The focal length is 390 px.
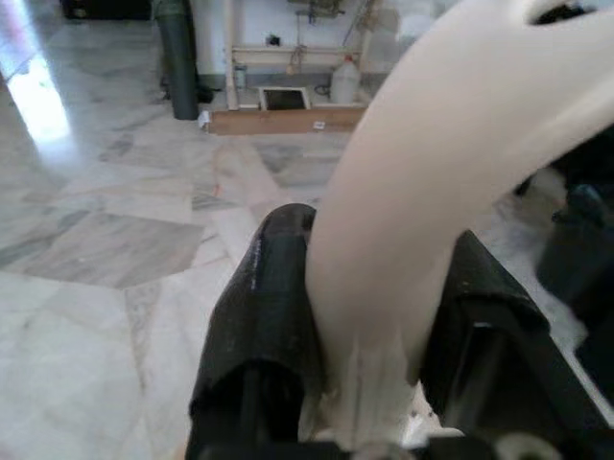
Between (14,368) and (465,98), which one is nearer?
(465,98)

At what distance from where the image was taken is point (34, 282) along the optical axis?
1.04 meters

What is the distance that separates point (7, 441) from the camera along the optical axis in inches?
30.44

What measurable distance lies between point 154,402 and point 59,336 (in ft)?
0.99

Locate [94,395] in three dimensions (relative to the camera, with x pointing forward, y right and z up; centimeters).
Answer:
(83.8, -46.7, -36.9)

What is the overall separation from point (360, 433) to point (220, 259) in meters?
1.13

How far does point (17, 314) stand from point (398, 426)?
116.8cm

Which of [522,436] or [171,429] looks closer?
[522,436]

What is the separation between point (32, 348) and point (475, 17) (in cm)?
112.4

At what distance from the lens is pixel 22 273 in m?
1.06

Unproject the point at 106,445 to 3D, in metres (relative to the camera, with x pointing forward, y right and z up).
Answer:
(0.774, -0.408, -0.441)

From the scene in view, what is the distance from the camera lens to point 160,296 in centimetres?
104.1

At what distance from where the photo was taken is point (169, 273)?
1.11 meters

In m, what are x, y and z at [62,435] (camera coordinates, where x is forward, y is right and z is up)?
(0.783, -0.500, -0.426)

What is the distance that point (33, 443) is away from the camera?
77.3cm

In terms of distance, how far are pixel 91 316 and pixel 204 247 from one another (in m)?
0.36

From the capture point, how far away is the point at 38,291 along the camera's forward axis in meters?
1.02

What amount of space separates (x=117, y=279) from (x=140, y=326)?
7.36 inches

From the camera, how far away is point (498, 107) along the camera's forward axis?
0.202 feet

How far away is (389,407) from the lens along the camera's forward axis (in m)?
0.08
